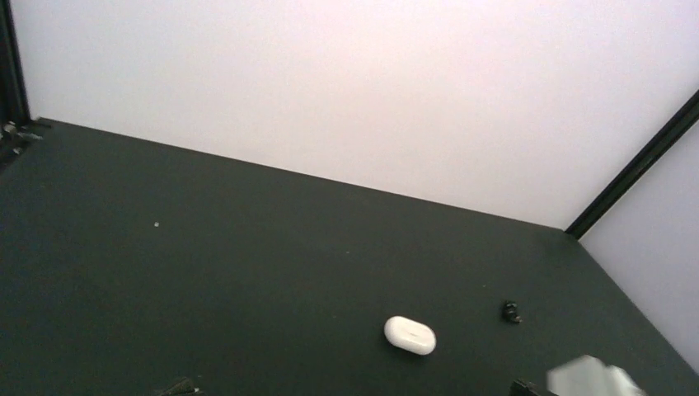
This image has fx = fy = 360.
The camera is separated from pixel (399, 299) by 51.3 cm.
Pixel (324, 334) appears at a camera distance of 42.7 cm.
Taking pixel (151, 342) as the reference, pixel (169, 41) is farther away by 17.5 cm.
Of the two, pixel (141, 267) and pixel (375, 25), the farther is pixel (375, 25).
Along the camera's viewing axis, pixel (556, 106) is 69.5 cm out.
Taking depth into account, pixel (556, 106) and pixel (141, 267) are 75.0 cm apart.
